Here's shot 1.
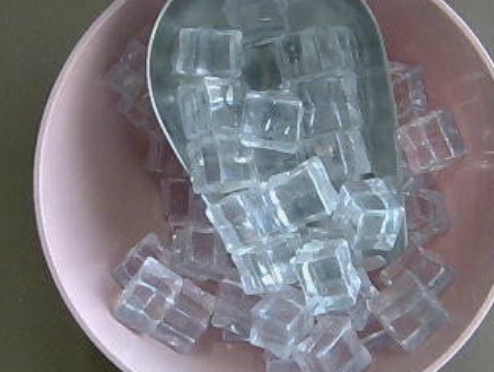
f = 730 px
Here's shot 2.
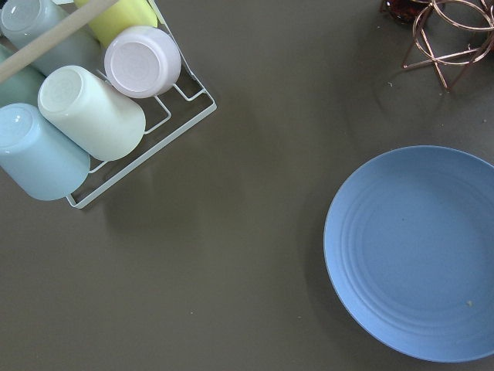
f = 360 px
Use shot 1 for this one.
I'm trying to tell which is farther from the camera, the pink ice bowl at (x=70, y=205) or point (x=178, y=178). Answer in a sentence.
Point (x=178, y=178) is the farther one.
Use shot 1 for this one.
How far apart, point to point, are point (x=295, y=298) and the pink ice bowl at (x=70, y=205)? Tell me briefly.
roughly 106 mm
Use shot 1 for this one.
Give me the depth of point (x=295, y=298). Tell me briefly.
About 305 mm.
